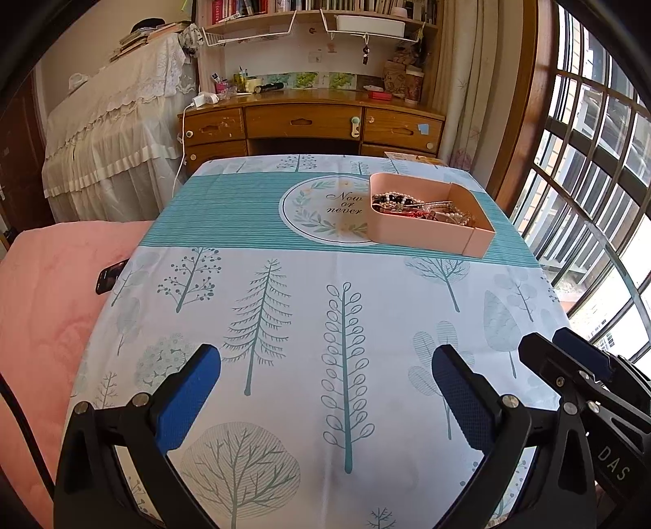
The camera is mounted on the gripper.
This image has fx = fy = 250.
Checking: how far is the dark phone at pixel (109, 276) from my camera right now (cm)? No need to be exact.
About 45 centimeters
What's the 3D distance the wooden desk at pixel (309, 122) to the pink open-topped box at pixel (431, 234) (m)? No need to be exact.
About 0.85 meters
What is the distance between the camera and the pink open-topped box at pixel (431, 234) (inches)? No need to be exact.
About 12 inches
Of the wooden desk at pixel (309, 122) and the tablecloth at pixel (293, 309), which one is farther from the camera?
The wooden desk
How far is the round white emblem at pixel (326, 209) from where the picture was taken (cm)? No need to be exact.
About 38 centimeters
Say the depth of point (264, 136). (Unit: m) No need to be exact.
About 0.95 meters
